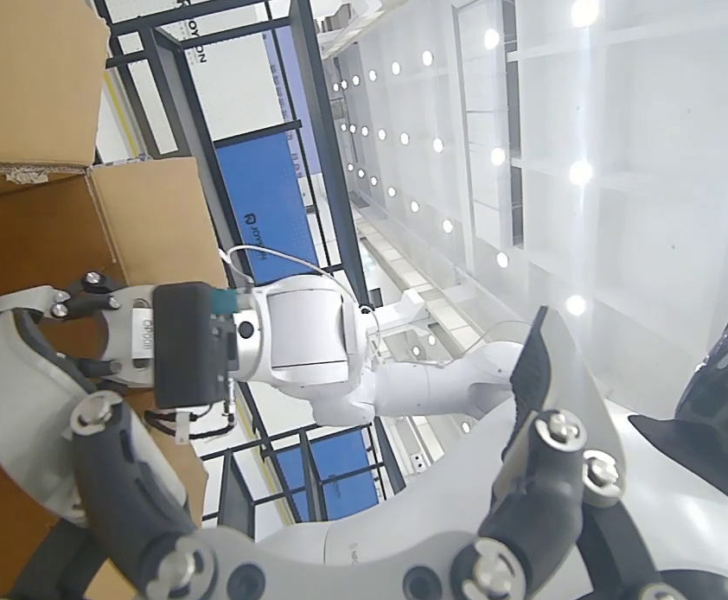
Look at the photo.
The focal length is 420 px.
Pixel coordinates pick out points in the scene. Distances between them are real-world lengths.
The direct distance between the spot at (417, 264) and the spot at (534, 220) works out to 8.8 ft.
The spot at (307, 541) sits 1.8 ft from the camera.
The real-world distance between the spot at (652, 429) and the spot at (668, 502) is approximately 0.3 ft.
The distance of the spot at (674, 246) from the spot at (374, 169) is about 18.6 ft.
